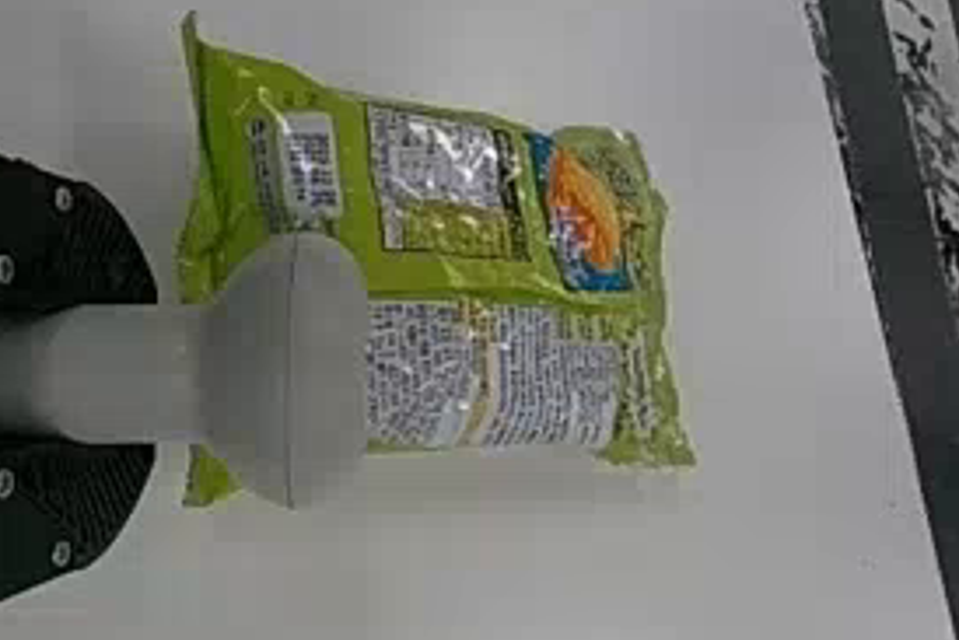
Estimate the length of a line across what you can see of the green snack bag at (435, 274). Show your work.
Real size ≈ 13.0 cm
Edges: (425, 448), (445, 110)
Size in pixels = √((445 - 425)² + (448 - 110)²) = 339 px
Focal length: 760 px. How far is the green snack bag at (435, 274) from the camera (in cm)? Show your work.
Distance from the camera = focal length × real size / size in pixels = 760 × 13.0 / 339 = 29.1 cm
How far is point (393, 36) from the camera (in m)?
0.360
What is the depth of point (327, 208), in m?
0.256
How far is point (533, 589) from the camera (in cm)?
32.6
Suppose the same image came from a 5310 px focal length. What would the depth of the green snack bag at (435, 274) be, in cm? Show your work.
Distance from the camera = focal length × real size / size in pixels = 5310 × 13.0 / 339 = 203.6 cm
